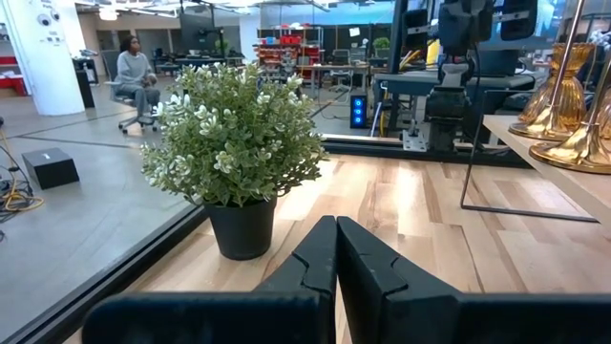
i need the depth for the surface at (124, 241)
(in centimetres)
Along the camera's viewing axis, the surface at (124, 241) is 192.4 centimetres out.
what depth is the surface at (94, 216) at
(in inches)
The z-distance from the camera to the surface at (94, 216) is 87.1 inches.
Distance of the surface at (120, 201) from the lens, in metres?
The estimated depth of the surface at (120, 201) from the camera is 2.438 metres.
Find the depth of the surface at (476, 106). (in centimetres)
Measured from the camera, the surface at (476, 106) is 94.6 centimetres away.
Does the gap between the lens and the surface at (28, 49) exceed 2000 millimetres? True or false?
True.
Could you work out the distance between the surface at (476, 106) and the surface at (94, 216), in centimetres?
In the real scene, the surface at (476, 106) and the surface at (94, 216) are separated by 247.2 centimetres, point to point.
